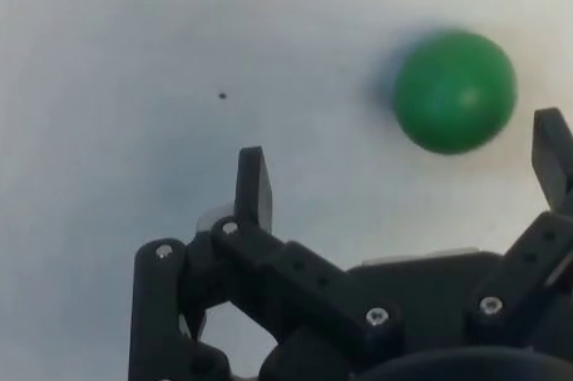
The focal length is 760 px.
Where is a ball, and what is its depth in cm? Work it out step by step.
Location: (455, 94)
Edges: (410, 137), (500, 48)
Span in pixels = sqrt((500 - 410)**2 + (137 - 48)**2) = 127 px
True span ~ 4.1 cm
Distance = focal length * true span / span in pixels = 760 * 4.1 / 127 = 24.5 cm
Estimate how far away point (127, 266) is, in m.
0.366
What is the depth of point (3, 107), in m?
0.315
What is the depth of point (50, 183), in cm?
33.8
